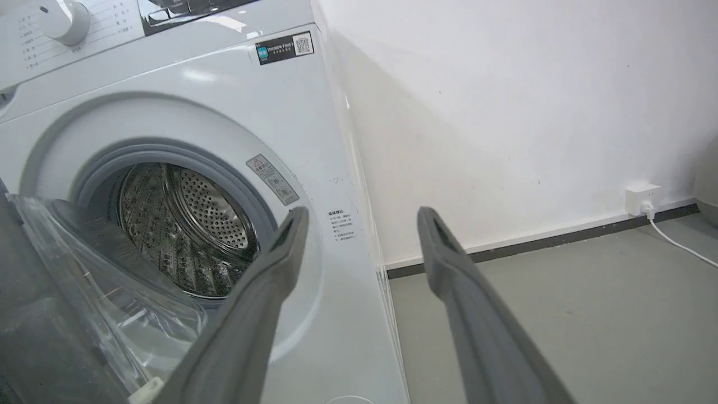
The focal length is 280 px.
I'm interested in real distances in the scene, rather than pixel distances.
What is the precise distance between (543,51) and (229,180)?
0.889 metres

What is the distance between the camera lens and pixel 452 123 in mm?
832

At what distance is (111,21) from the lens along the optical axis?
0.321 meters

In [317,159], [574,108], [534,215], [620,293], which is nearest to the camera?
[317,159]

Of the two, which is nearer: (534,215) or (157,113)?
(157,113)

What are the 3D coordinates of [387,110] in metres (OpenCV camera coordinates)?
(0.090, -0.265, 0.820)

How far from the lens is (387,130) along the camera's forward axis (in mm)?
839

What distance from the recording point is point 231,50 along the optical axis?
324 mm

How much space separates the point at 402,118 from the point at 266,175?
557 mm

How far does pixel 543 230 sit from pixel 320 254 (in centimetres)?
88.8

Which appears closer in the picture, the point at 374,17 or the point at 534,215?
the point at 374,17

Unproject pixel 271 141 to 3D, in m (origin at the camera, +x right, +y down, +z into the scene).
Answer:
(-0.110, -0.075, 0.352)

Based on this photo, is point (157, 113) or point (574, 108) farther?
point (574, 108)

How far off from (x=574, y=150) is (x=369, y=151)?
0.654 meters

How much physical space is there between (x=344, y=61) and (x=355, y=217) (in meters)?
0.568

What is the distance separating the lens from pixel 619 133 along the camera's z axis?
839mm

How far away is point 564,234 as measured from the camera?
952 millimetres

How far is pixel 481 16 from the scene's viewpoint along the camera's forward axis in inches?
28.54

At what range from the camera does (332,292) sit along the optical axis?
42.6 centimetres

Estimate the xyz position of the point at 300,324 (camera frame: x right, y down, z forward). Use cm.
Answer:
(-9.6, 20.9, 46.2)

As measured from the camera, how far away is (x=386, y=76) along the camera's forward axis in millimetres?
785

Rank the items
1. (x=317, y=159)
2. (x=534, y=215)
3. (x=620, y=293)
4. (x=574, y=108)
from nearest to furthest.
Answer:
(x=317, y=159), (x=620, y=293), (x=574, y=108), (x=534, y=215)

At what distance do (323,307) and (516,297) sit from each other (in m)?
0.648
